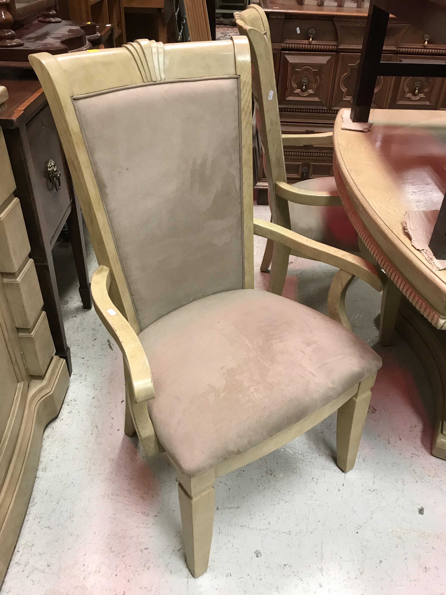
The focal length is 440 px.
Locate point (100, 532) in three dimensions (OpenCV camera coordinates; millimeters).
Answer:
(-321, 617, 1149)

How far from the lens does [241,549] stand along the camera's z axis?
44.3 inches

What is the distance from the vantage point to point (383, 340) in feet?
5.66

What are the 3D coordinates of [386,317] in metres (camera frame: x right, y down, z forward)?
(0.62, 0.08, 1.67)

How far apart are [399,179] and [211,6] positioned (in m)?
2.27

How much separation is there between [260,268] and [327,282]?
32 centimetres

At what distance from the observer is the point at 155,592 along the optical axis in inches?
40.9

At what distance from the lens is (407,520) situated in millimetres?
1198

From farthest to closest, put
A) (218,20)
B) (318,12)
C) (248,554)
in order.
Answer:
(218,20) → (318,12) → (248,554)

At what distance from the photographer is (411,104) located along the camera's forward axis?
2.30 m

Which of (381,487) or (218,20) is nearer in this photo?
(381,487)

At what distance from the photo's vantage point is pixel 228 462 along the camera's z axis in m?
0.90

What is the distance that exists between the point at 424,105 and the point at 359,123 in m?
1.04

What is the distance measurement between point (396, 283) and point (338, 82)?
5.51ft

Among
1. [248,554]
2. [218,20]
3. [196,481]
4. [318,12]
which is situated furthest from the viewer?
[218,20]

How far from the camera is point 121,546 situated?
112 cm

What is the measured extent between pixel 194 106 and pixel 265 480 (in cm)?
103

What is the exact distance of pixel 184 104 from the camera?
992 mm

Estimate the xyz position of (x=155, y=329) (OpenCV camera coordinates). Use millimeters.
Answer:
(-171, 80, 1104)

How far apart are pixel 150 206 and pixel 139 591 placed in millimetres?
911

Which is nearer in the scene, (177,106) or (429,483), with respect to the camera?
(177,106)

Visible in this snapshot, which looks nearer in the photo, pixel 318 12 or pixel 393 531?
pixel 393 531

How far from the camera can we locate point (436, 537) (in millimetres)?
1164
